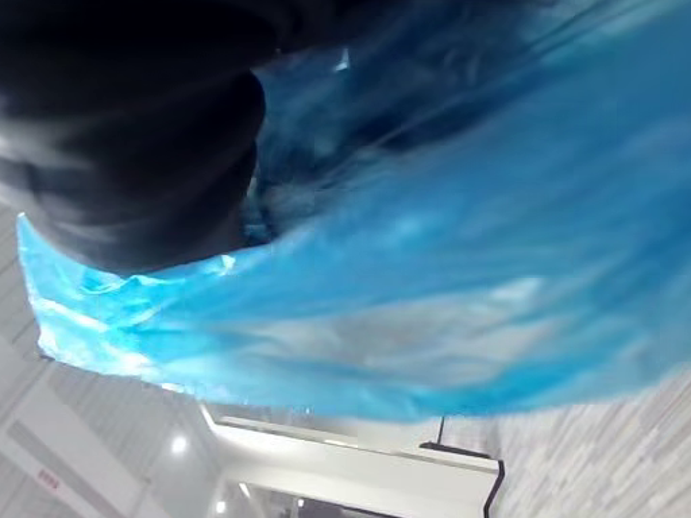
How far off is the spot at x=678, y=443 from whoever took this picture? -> Roughly 125.4 cm.
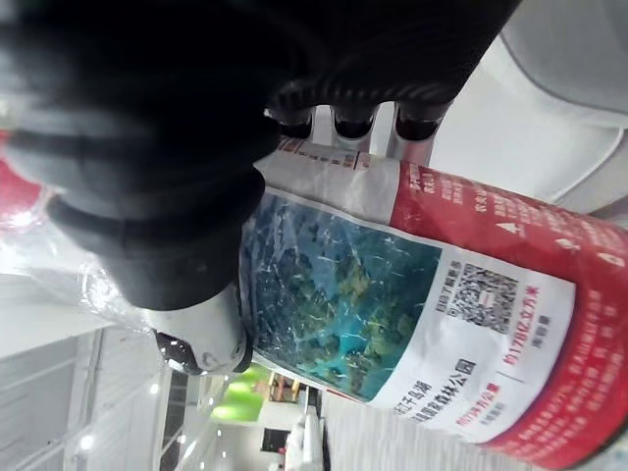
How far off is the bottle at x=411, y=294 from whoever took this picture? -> Roughly 6.5 cm.
